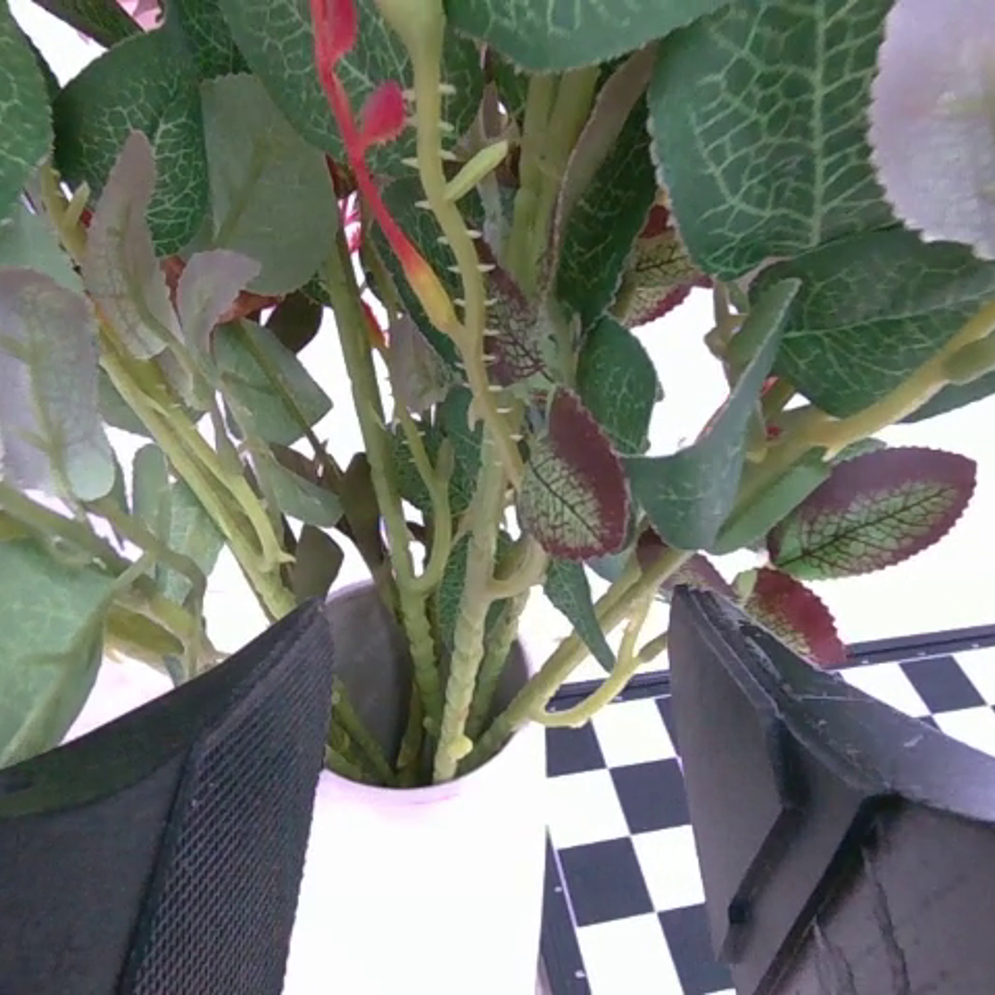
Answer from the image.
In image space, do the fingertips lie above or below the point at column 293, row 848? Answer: above
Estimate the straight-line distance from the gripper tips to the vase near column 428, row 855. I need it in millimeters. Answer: approx. 95 millimeters
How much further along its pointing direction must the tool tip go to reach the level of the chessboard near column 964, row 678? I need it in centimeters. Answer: approx. 15.9 centimeters
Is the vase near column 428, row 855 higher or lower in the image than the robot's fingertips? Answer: lower
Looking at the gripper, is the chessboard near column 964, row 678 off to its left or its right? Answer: right
